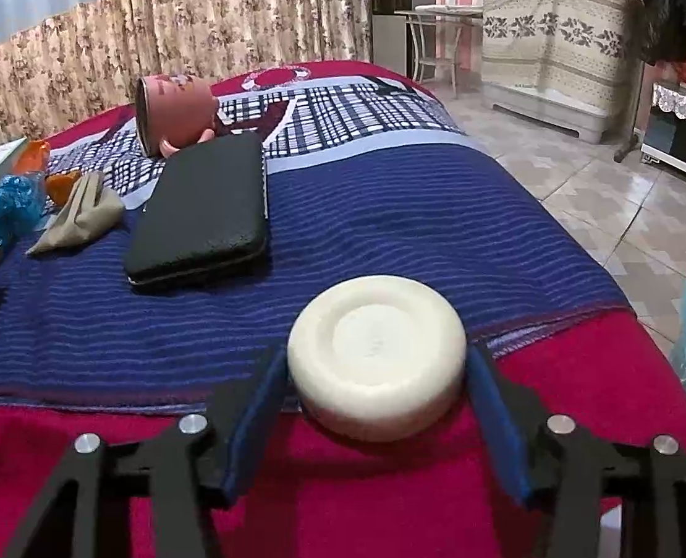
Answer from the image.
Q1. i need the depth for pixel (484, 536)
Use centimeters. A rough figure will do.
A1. The depth is 9 cm.

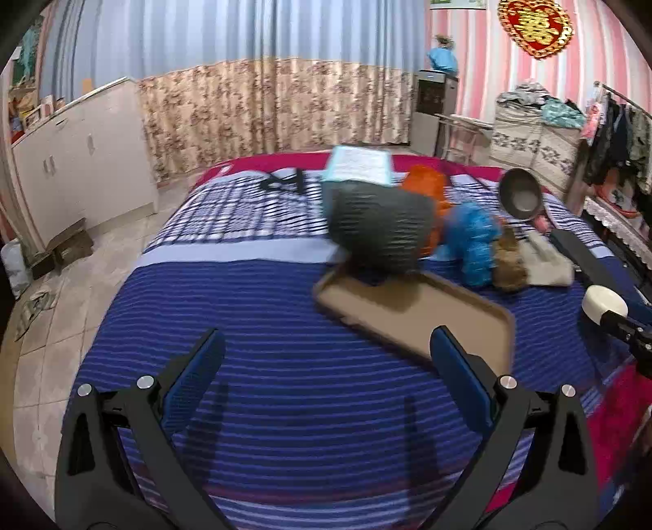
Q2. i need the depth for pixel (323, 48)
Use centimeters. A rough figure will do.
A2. The depth is 173 cm.

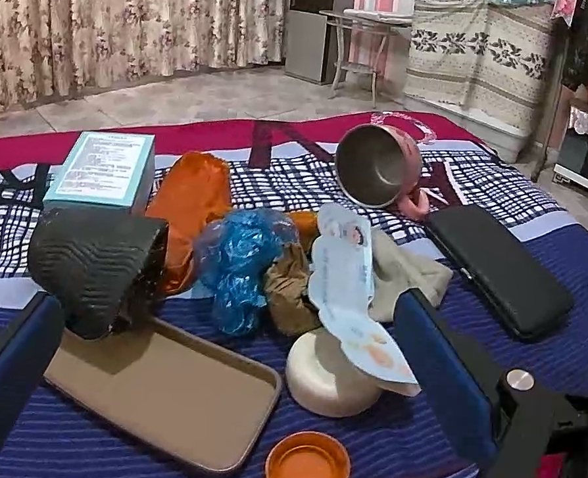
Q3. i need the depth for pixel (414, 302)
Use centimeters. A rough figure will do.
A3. The depth is 11 cm.

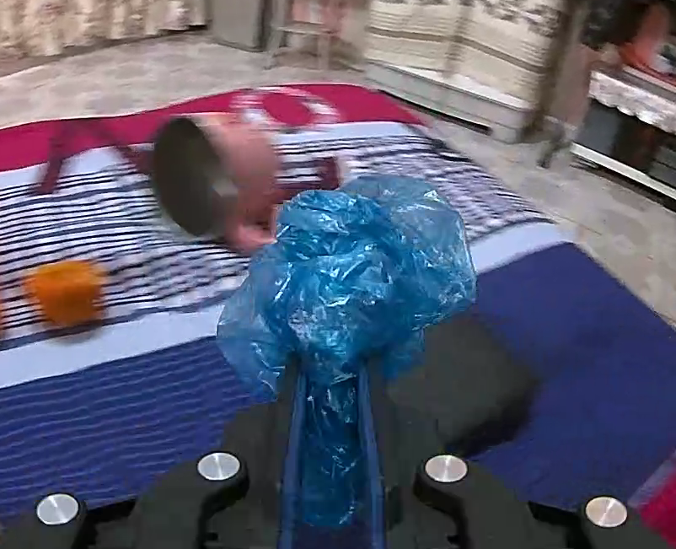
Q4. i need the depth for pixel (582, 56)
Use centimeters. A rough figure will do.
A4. The depth is 187 cm.

